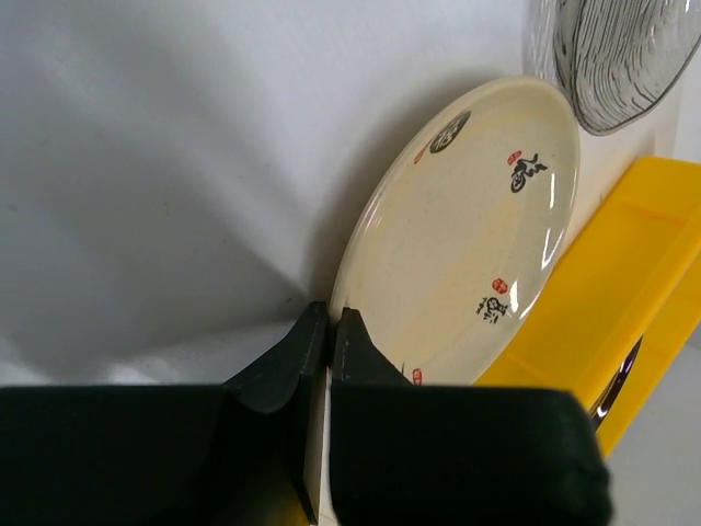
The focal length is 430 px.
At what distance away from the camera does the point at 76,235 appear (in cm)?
9.4

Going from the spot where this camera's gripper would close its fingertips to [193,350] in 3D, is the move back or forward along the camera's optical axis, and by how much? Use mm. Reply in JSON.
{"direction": "back", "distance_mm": 23}

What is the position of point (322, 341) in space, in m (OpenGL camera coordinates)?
(-0.007, -0.019, -0.113)

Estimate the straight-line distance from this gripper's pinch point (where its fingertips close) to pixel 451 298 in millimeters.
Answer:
81

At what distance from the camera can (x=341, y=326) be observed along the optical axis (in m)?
0.120

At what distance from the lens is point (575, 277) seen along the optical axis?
26.7 centimetres

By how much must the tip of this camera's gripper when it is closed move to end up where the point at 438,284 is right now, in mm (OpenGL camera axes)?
(46, 9, -46)

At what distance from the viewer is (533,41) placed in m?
0.164

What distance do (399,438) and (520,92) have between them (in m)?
0.156

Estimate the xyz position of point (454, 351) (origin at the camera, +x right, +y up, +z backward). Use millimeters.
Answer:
(54, -44, -223)

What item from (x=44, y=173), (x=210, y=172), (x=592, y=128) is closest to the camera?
(x=44, y=173)

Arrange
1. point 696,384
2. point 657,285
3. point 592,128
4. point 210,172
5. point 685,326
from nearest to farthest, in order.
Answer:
point 210,172
point 592,128
point 657,285
point 685,326
point 696,384

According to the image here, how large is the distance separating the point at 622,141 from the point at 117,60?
28.5 centimetres

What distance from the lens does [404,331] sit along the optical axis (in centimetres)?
19.2

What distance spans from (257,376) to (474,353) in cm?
17.1

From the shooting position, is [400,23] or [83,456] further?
[400,23]

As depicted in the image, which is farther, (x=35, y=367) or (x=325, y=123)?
(x=325, y=123)

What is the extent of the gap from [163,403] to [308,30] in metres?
0.102

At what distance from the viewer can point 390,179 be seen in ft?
0.441

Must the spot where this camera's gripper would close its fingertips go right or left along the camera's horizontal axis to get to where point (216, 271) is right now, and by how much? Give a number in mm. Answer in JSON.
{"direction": "left", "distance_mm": 32}

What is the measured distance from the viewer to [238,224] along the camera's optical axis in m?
0.119

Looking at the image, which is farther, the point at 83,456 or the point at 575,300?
the point at 575,300

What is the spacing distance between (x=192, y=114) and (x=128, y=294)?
0.047m

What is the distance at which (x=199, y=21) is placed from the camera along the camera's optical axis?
0.091 m

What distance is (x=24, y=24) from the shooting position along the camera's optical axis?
0.075m

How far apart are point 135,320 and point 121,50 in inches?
2.50

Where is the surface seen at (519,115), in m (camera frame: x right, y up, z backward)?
(0.066, 0.059, -0.167)
